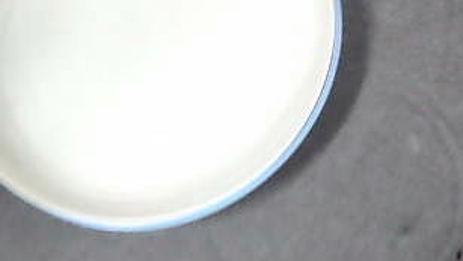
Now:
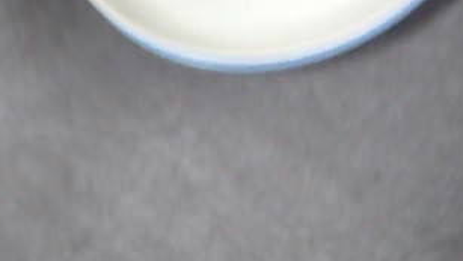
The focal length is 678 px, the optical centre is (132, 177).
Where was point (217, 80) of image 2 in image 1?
[124, 234]
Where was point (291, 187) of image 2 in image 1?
out of view
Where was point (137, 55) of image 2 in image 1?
[50, 214]
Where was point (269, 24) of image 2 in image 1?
[163, 181]
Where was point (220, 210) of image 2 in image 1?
out of view
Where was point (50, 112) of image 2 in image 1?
out of view
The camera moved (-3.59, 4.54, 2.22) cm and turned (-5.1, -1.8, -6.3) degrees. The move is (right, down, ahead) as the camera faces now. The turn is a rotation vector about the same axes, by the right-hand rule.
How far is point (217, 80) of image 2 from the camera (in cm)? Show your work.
Match in image 1: (124, 234)
Lens distortion: small
Corrected for the turn = (124, 234) rotated by (5.1, 1.8, 6.3) degrees = (142, 174)
Parallax in y = 174 - 80 = 94 px
Pixels from centre = 174 - 177 = -3 px
Depth = (focal length * move down - pixels from centre * move ahead) / parallax = (678 * 4.54 - (-3) * 2.22) / 94 = (3078.12 - (-6.66)) / 94 = 3084.78 / 94 = 32.8 cm
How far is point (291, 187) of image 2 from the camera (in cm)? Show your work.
Match in image 1: out of view, so can't triangulate
Estimated depth ~ 30.9 cm
